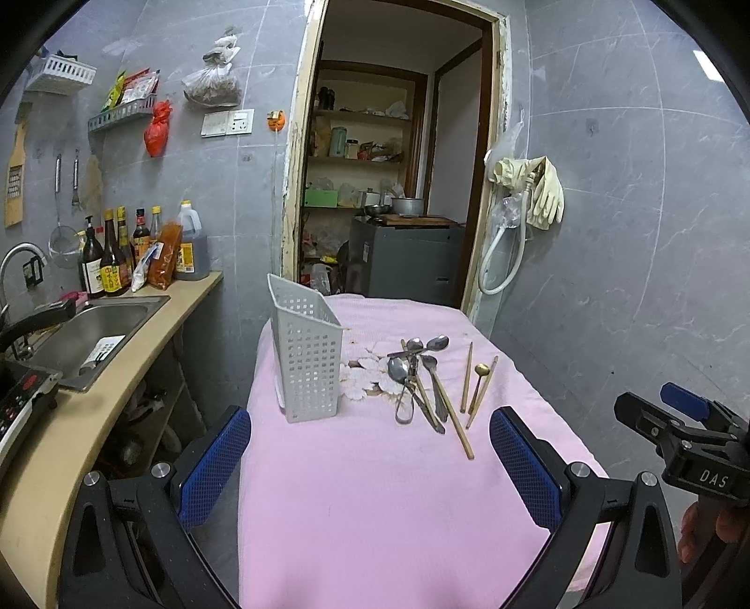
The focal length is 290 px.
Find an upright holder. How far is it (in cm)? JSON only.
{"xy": [307, 360], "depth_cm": 32.4}
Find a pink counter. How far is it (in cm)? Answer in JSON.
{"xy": [375, 505], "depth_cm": 26.2}
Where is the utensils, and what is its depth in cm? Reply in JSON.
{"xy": [442, 389], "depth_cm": 44.8}
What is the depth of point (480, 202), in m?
0.98
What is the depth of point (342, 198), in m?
2.04
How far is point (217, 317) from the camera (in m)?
0.94
